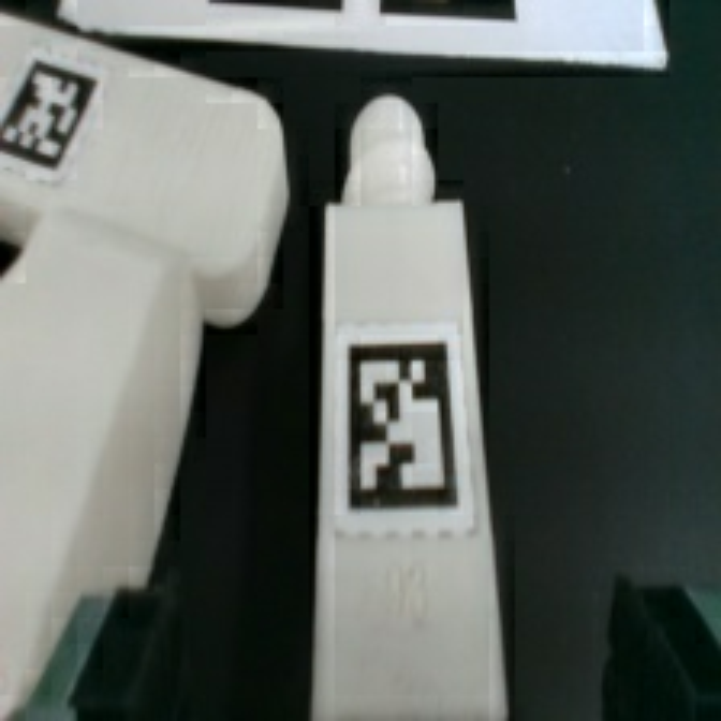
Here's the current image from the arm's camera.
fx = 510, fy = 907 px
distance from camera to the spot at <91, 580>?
0.097m.
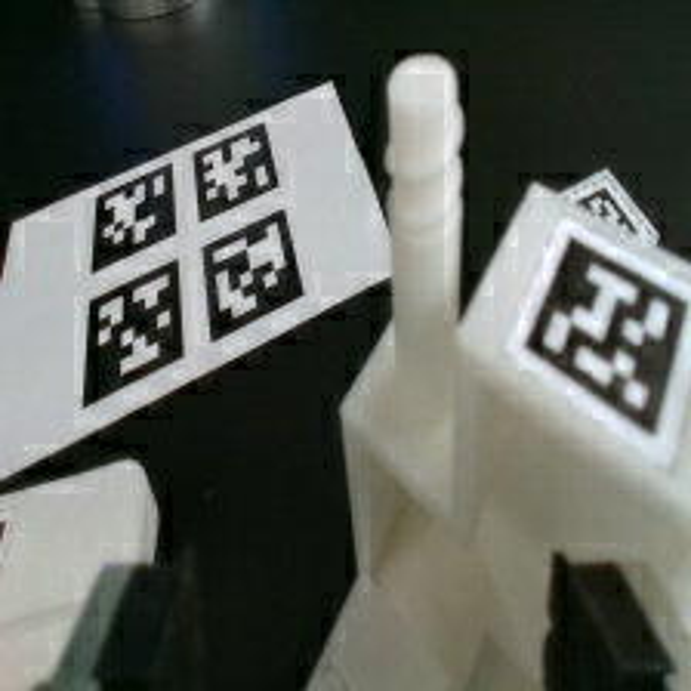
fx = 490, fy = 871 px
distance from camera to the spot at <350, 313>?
0.236m.
